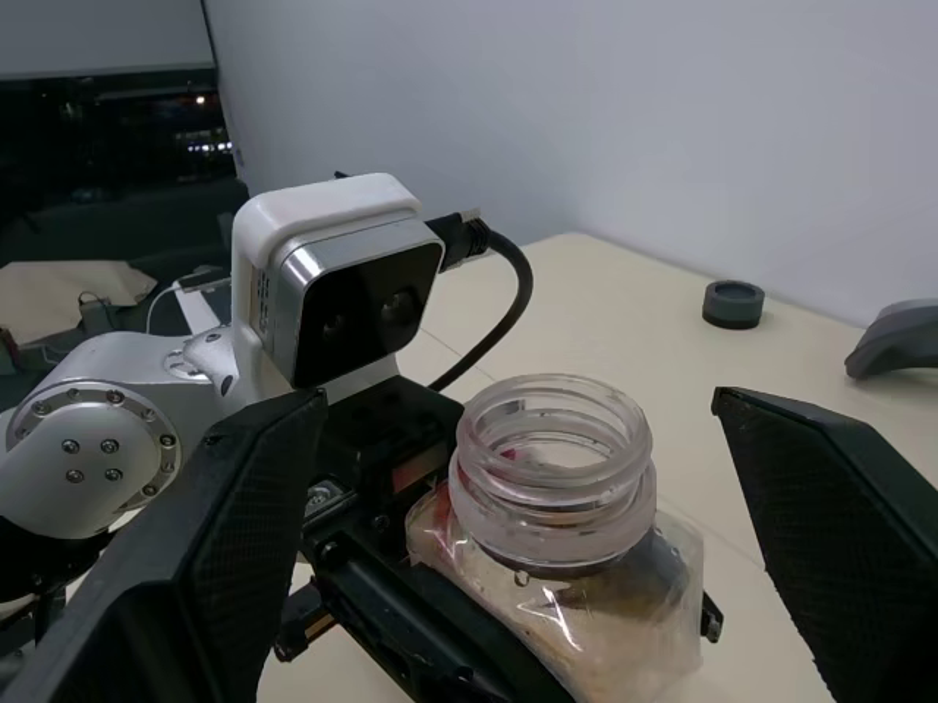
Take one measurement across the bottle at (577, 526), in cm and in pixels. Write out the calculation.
Physical span ≈ 6.8 cm
Endpoints: (459, 426), (698, 629)
Span in the image = sqrt((698 - 459)^2 + (629 - 426)^2) = 314 px
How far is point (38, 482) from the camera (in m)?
0.20
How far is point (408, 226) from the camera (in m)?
0.15
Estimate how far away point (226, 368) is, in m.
0.21
